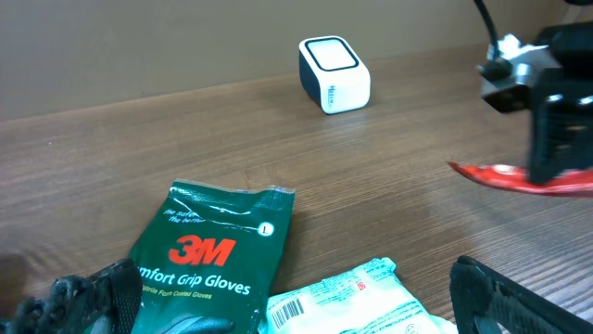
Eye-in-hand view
Q1. Which 3D move takes the green packet at (208, 247) to the small white box at (334, 73), stated as camera left/right, up/down and forward/back distances?
A1. 14 cm right, then 21 cm up, then 20 cm forward

Q2. Is the small white box at (334, 73) skinnier than 5 cm? Write 1 for yes and 0 for no.
A2. 0

